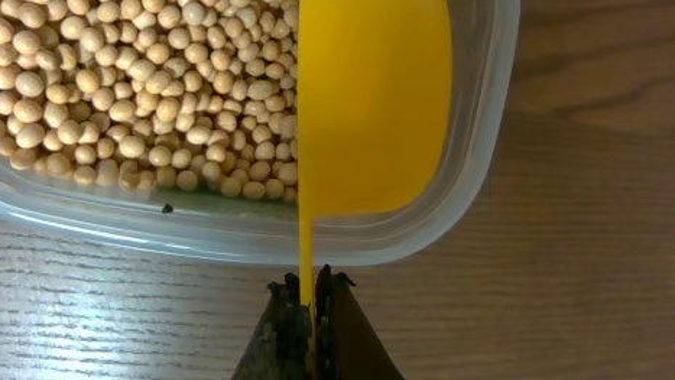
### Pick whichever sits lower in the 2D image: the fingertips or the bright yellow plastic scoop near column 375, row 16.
The fingertips.

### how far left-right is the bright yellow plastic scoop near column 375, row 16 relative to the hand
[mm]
Right 16 mm.

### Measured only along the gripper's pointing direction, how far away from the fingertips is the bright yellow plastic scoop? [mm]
26 mm.

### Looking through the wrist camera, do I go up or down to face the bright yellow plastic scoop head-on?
Up.

